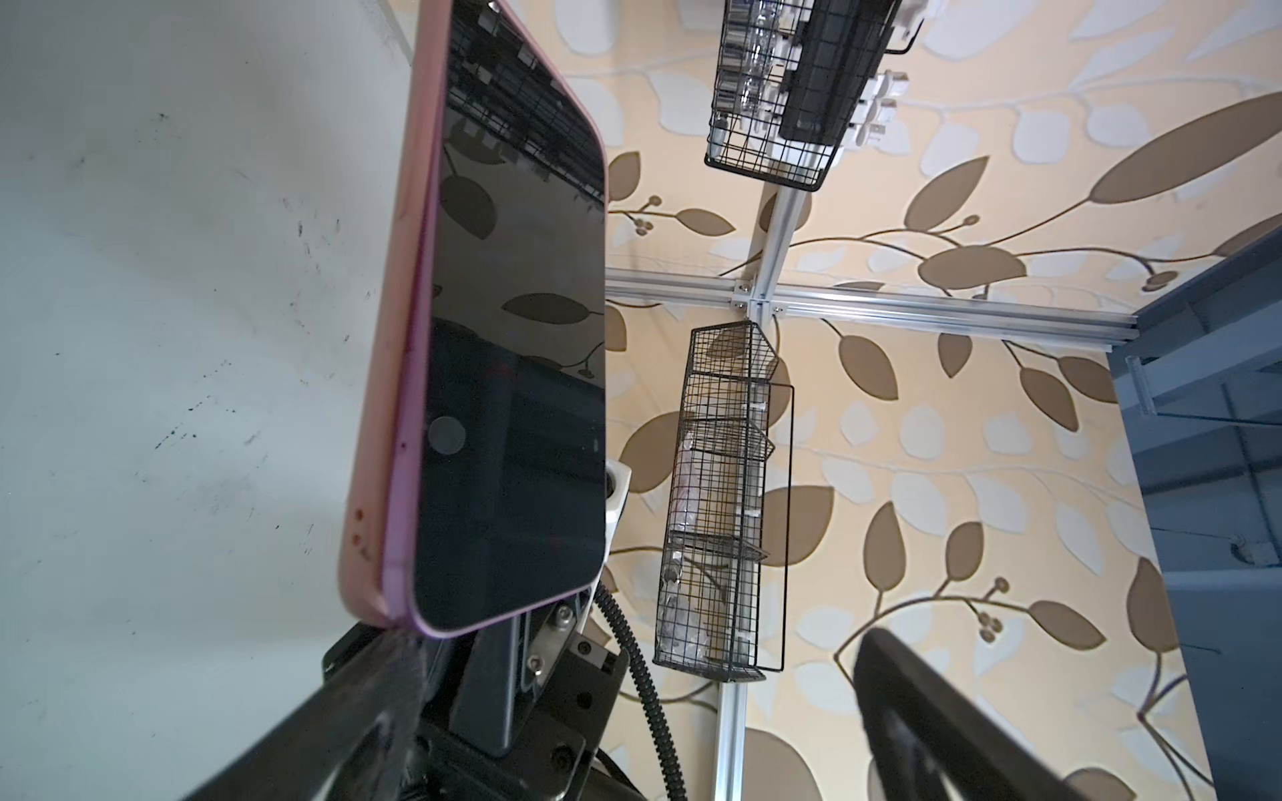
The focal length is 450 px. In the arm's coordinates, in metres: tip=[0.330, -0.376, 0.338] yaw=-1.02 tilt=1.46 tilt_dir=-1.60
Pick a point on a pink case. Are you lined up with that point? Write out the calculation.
Pink case: at (402, 490)
Spot straight below the gripper: (489, 629)
Gap right in the image ~ 0.018 m, after correcting for the viewing angle (in raw pixels, the point is left of the landing spot)
Gap up in the image ~ 0.026 m
Image right, in the arm's axes = (cos(yaw), sin(yaw)) = (cos(-1.02), sin(-1.02)) = (0.523, -0.852)
Image up, in the arm's axes = (-sin(yaw), cos(yaw)) = (0.852, 0.523)
Move = gap right * image right + gap up * image up = 0.018 * (0.523, -0.852) + 0.026 * (0.852, 0.523) = (0.032, -0.002) m
Target = tip + move = (0.330, -0.376) + (0.032, -0.002) = (0.362, -0.378) m
Length of the move = sqrt(0.032**2 + (-0.002)**2) = 0.032 m
Lined up (within 0.02 m)? 0.032 >= 0.02, so no
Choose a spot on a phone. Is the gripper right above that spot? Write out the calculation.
Phone: at (474, 538)
Spot straight below the gripper: (489, 629)
Gap right in the image ~ 0.015 m, after correcting for the viewing angle (in raw pixels, the point is left of the landing spot)
Gap up in the image ~ 0.012 m
Image right, in the arm's axes = (cos(yaw), sin(yaw)) = (cos(-1.02), sin(-1.02)) = (0.523, -0.852)
Image up, in the arm's axes = (-sin(yaw), cos(yaw)) = (0.852, 0.523)
Move = gap right * image right + gap up * image up = 0.015 * (0.523, -0.852) + 0.012 * (0.852, 0.523) = (0.018, -0.007) m
Target = tip + move = (0.330, -0.376) + (0.018, -0.007) = (0.348, -0.383) m
Length of the move = sqrt(0.018**2 + (-0.007)**2) = 0.019 m
Lined up (within 0.02 m)? 0.019 < 0.02, so yes
